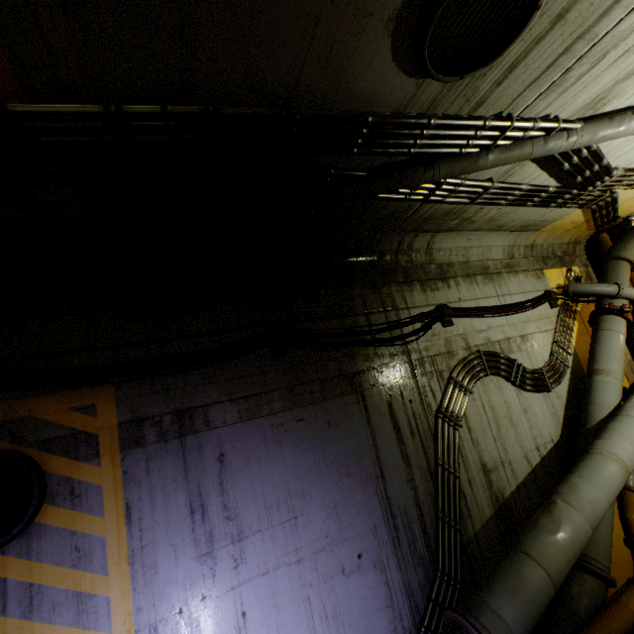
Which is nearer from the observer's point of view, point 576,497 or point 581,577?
point 576,497

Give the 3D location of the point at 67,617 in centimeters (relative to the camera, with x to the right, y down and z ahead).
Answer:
(-220, 265, 280)

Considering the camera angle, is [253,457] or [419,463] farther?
[419,463]

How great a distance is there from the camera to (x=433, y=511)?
4340 millimetres

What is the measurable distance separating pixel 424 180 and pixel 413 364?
272 centimetres

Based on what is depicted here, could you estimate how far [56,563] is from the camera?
2.87m

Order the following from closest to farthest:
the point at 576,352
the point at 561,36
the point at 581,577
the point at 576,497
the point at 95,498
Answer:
1. the point at 561,36
2. the point at 95,498
3. the point at 576,497
4. the point at 581,577
5. the point at 576,352

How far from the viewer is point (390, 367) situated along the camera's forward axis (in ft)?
15.6

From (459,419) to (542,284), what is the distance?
394 centimetres

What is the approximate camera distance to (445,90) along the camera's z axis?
2.61m

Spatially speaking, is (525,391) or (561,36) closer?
(561,36)

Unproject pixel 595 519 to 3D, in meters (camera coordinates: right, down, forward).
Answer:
(3.30, 2.40, 3.75)

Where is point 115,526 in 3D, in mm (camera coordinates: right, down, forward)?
(-1965, 2042, 3090)

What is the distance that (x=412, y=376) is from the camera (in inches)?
191

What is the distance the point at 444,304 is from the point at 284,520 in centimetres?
404

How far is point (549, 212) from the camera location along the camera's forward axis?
18.7 ft

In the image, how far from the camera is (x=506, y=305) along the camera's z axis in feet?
19.7

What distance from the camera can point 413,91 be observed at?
8.35 feet

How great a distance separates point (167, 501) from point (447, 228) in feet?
17.9

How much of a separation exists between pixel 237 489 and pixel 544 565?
337cm

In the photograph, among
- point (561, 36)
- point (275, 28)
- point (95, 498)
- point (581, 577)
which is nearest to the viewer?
point (275, 28)

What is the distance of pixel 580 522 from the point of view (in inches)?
144

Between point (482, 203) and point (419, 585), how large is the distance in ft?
16.8
